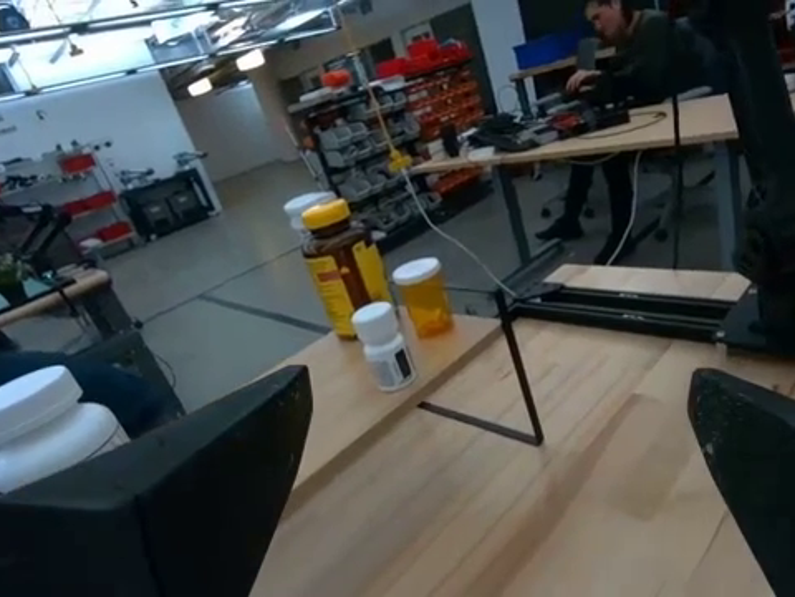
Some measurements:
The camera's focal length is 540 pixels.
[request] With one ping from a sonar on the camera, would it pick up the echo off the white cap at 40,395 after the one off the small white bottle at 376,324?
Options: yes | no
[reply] no
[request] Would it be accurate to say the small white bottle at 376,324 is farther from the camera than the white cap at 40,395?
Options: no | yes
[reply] yes
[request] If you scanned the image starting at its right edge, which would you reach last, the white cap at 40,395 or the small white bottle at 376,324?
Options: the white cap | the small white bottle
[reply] the white cap
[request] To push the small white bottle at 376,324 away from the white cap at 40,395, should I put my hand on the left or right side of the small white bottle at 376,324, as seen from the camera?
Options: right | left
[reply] left
